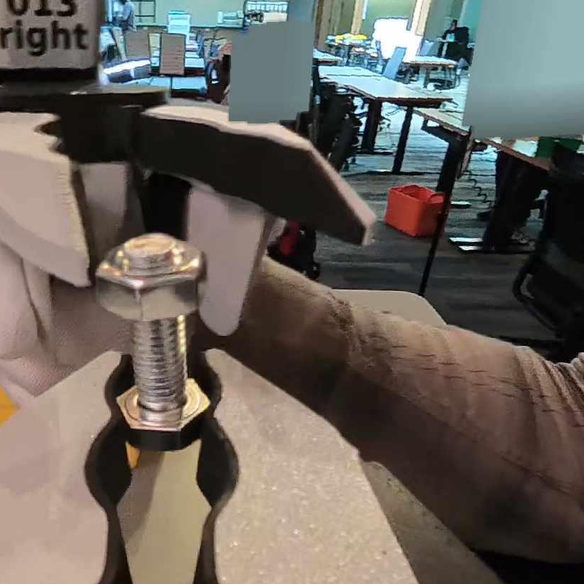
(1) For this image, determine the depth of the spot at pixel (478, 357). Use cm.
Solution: 32.3
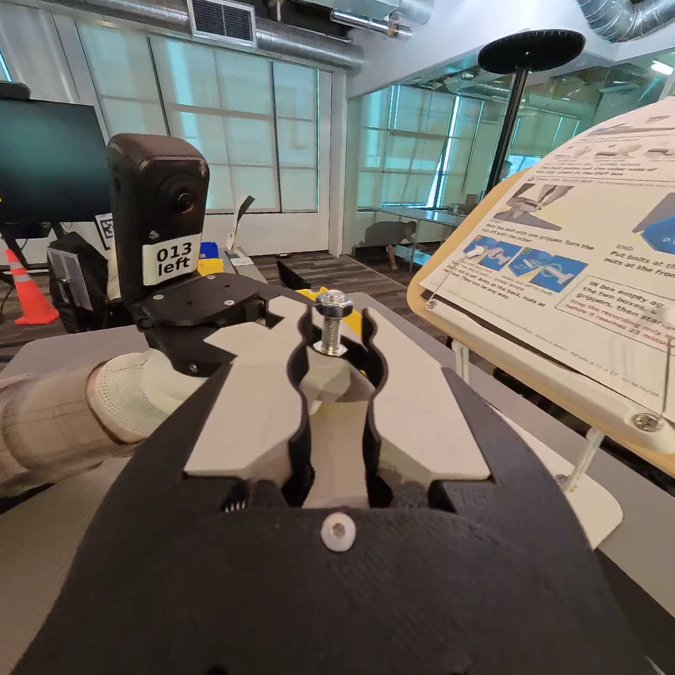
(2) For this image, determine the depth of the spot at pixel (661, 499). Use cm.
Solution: 31.5
